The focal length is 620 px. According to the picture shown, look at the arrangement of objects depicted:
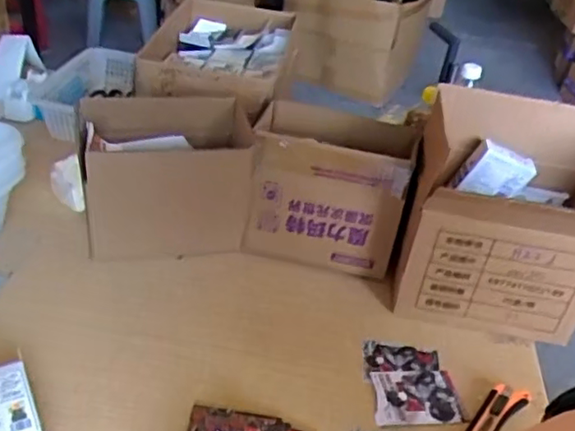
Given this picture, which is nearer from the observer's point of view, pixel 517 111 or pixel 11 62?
pixel 517 111

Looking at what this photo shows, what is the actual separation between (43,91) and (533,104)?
92.8 cm

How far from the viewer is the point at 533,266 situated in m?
0.770

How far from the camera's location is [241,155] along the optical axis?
760 millimetres

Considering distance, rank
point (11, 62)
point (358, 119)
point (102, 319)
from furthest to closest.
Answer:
point (11, 62)
point (358, 119)
point (102, 319)

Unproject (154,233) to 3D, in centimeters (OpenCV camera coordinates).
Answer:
(-18.5, 2.4, 85.3)

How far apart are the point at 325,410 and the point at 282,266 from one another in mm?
244

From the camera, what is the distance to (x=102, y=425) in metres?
0.660

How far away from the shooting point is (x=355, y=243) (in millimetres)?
868

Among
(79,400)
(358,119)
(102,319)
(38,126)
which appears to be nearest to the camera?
(79,400)

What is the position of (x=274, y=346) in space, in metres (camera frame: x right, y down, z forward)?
(-0.016, 0.166, 0.782)

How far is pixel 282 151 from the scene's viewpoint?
0.808 m

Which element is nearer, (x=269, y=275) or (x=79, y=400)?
(x=79, y=400)

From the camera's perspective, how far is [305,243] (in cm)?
88.2

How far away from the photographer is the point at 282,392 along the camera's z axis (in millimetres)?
719

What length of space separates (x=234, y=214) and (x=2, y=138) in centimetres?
32.2

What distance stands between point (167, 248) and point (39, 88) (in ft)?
1.877

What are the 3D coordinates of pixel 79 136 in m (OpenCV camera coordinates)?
(-0.271, -0.102, 0.802)

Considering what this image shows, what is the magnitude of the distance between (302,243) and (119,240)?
25.5 centimetres

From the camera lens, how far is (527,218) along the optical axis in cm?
68.9

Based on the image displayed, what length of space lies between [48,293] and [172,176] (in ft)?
0.753

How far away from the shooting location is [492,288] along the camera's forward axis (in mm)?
797

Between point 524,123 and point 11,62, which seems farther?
point 11,62
